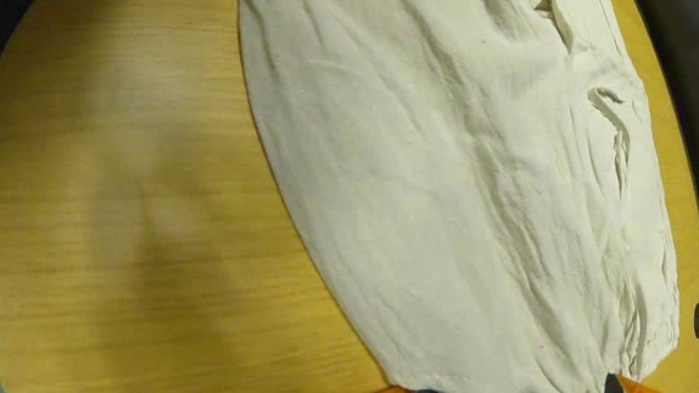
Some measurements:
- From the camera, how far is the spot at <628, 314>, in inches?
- It's 7.3 inches away.
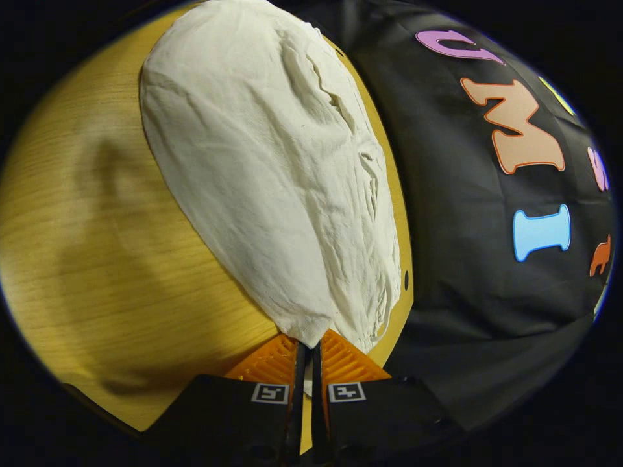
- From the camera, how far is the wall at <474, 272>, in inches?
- It's 19.8 inches away.
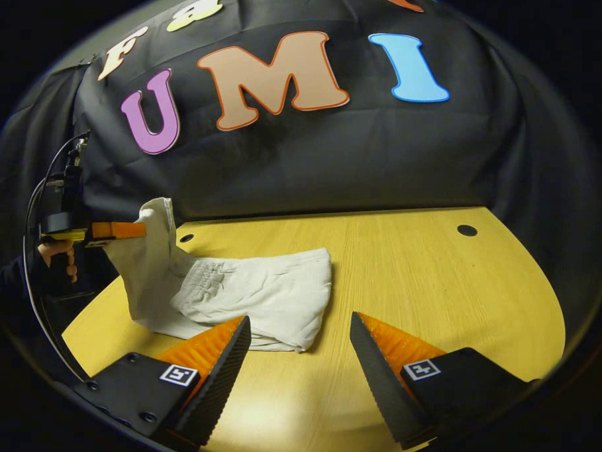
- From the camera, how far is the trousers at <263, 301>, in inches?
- It's 12.8 inches away.
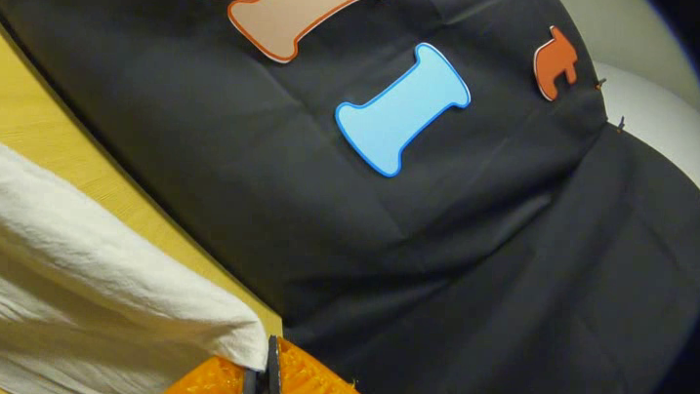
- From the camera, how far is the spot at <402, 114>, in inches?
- It's 21.8 inches away.
